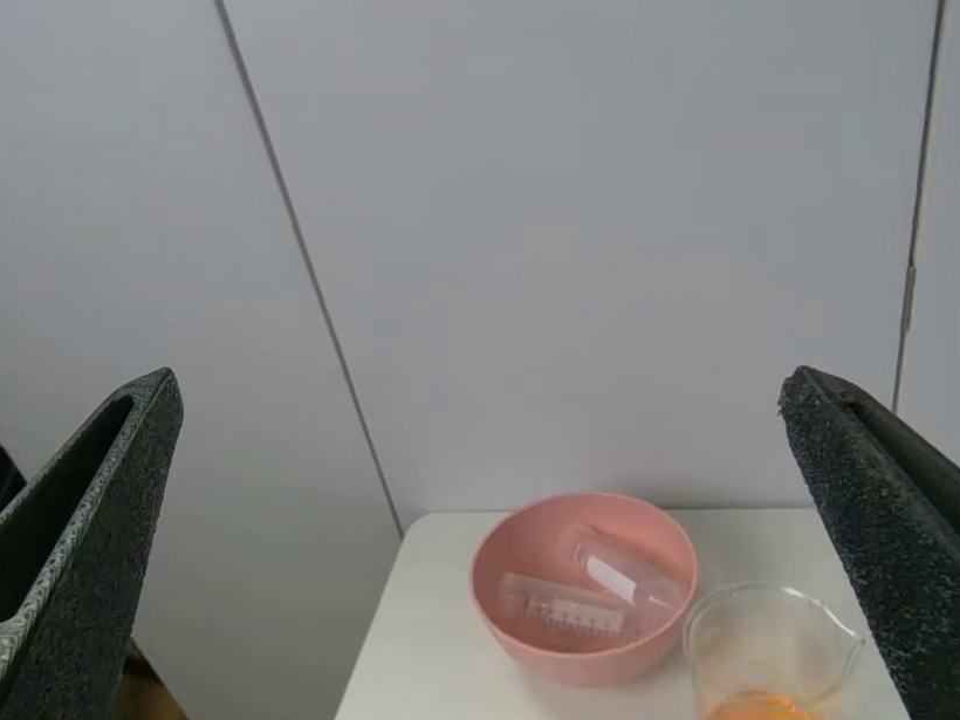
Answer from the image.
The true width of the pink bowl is 15.0 cm.
